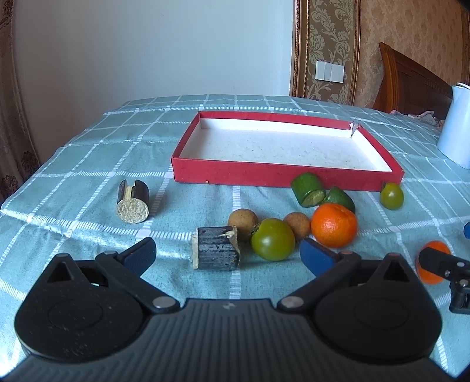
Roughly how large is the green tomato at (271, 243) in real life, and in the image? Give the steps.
True span: about 3.4 cm
Opposite edges: (265, 259), (282, 220)
Span in the image = sqrt((282 - 265)^2 + (259 - 220)^2) = 43 px
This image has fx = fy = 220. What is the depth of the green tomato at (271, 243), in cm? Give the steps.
Depth = focal length * true span / span in the image = 220 * 3.4 / 43 = 17.4 cm
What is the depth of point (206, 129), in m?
0.41
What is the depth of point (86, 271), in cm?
7.9
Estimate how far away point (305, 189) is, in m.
0.22
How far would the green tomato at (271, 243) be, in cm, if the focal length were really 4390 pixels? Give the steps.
Depth = focal length * true span / span in the image = 4390 * 3.4 / 43 = 347.1 cm
